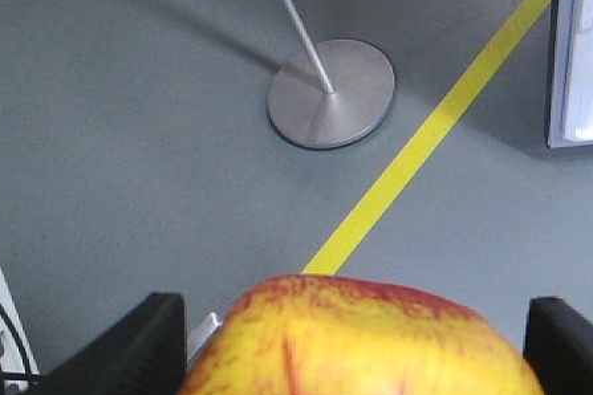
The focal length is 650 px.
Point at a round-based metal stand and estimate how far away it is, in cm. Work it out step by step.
Position in the image: (315, 119)
Edge pixels: (268, 94), (392, 94)
Apparent size = 392 - 268 = 124 px
True size ≈ 28.6 cm
Distance = focal length * true size / apparent size = 650 * 28.6 / 124 = 149.9 cm
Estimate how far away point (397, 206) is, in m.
1.329
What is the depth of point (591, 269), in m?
1.186
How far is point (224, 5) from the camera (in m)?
1.684
